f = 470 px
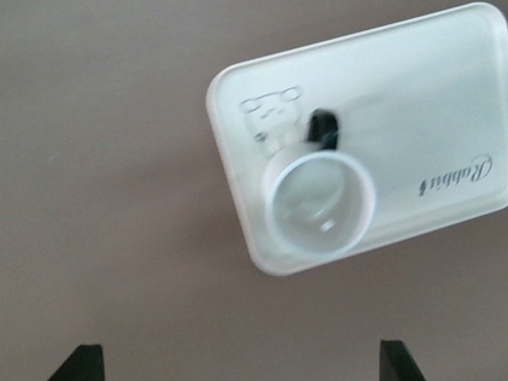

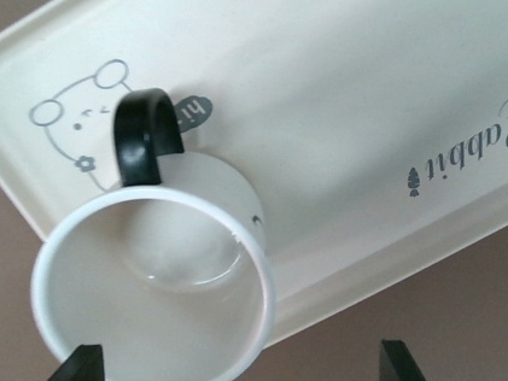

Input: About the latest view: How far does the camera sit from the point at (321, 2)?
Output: Approximately 234 millimeters
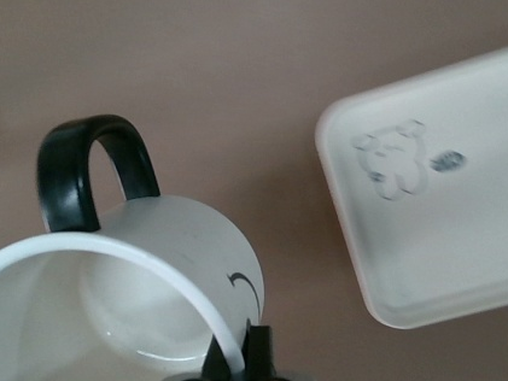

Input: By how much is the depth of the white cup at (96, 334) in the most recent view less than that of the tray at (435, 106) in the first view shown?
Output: 268 millimeters
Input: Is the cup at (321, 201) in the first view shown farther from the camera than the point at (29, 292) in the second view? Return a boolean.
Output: True
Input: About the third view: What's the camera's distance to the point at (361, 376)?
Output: Approximately 456 millimeters
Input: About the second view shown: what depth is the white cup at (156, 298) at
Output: Approximately 261 millimeters
